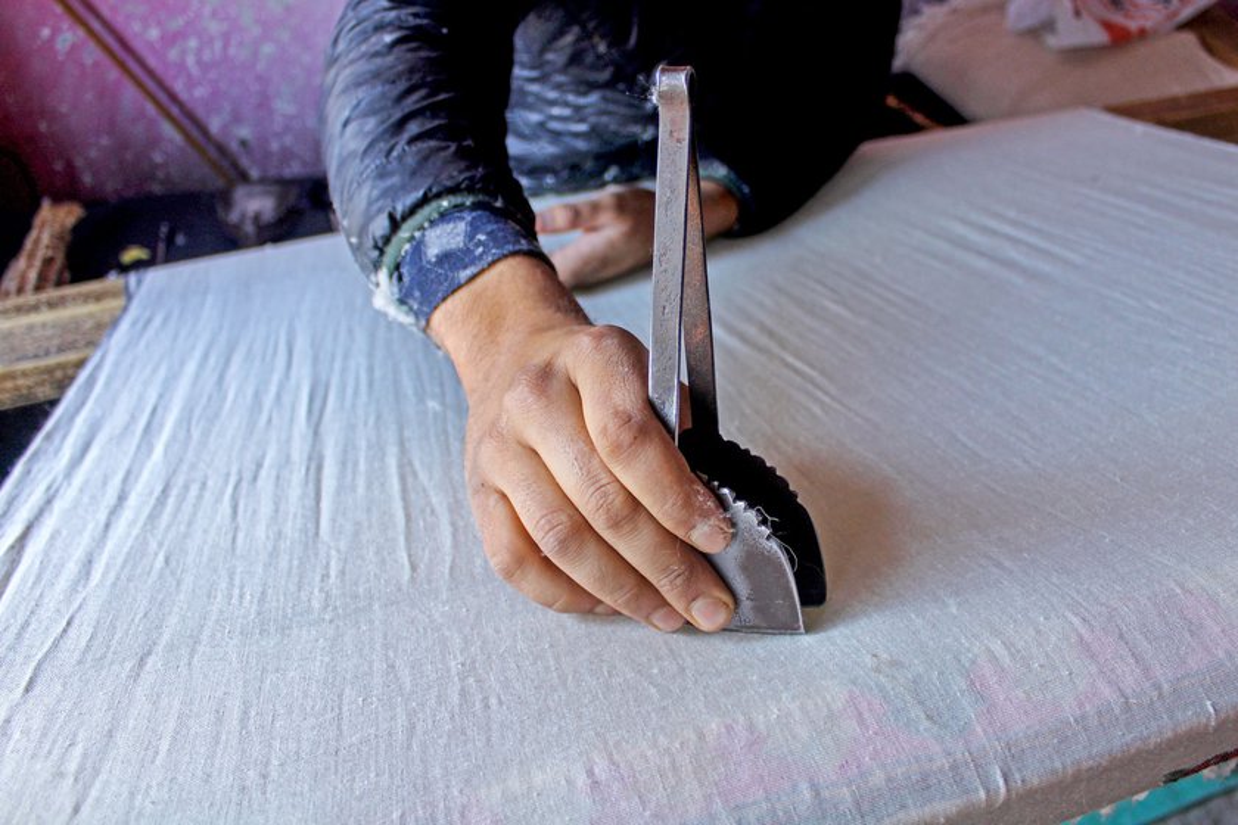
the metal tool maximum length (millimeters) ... 241
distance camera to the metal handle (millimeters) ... 482
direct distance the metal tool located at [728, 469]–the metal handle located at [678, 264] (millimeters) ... 96
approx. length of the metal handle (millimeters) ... 148
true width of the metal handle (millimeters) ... 19
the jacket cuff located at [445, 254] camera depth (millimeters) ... 681
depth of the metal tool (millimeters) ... 524
